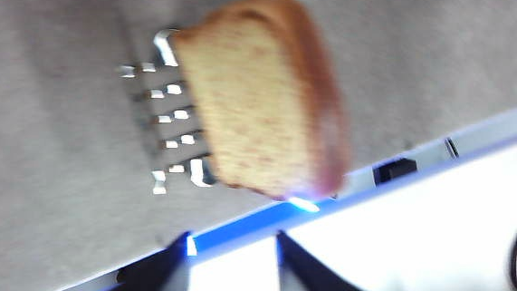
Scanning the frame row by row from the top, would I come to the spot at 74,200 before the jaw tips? Yes.
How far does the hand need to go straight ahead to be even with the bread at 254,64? Estimated 8.5 cm.
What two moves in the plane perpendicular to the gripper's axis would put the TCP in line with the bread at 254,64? Shift 1.0 cm right and 4.6 cm up.
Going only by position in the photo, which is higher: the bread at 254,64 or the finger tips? The bread at 254,64 is higher in the photo.
